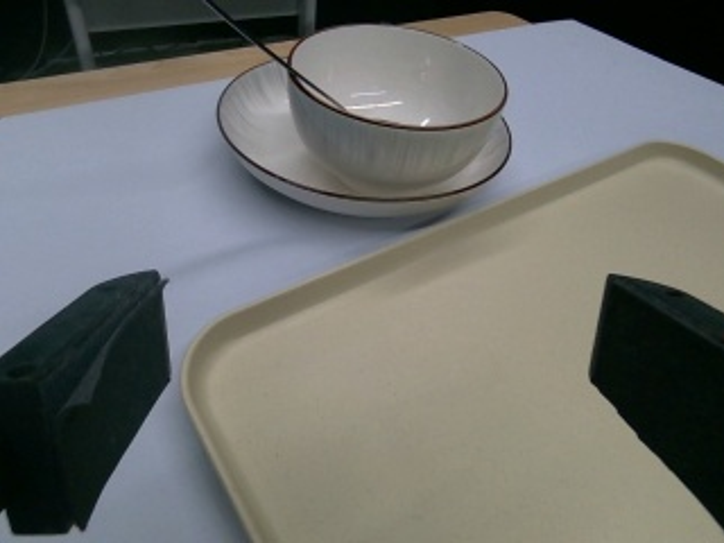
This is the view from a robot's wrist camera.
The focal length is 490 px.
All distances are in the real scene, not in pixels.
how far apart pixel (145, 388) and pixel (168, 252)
7.1 in
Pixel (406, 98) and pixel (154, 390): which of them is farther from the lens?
Pixel (406, 98)
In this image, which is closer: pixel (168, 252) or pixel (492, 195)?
Pixel (168, 252)
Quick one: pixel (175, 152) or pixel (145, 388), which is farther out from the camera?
Pixel (175, 152)
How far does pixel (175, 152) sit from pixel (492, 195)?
8.0 in
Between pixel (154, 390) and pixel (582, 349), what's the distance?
8.1 in
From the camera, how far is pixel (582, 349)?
9.3 in
